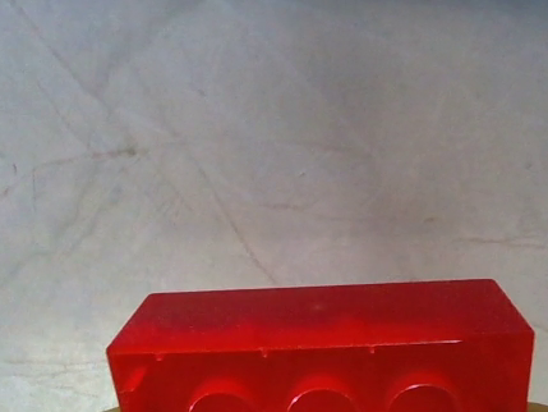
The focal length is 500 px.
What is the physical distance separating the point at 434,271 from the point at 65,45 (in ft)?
0.363

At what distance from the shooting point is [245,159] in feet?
0.434

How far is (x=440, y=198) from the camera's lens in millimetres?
130

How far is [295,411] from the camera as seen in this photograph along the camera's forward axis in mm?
75

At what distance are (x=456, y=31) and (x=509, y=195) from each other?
4.4 cm

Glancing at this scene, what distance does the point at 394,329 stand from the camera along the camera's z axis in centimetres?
7.4

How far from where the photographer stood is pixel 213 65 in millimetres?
128

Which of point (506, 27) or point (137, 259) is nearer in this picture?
point (506, 27)

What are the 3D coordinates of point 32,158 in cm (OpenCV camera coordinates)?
(-6.2, -1.2, 13.7)

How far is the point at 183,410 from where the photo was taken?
7.8 cm

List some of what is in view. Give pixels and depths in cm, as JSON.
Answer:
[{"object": "red lego", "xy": [321, 390], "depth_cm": 7.4}]

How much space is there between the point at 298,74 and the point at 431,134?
0.037 metres

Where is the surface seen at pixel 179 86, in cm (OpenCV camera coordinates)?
(-2.3, -2.9, 13.0)

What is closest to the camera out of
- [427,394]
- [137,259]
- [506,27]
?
[427,394]

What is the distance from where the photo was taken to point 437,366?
0.235ft

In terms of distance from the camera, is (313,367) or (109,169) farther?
(109,169)

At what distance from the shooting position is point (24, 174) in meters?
0.138
